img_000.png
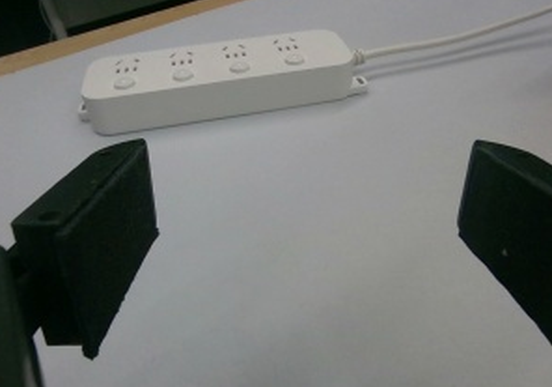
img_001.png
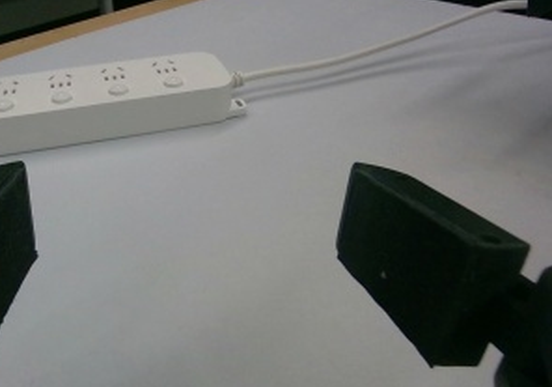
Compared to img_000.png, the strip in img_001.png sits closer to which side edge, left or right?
left

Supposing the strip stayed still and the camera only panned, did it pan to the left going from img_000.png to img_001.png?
no

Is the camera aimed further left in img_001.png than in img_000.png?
no

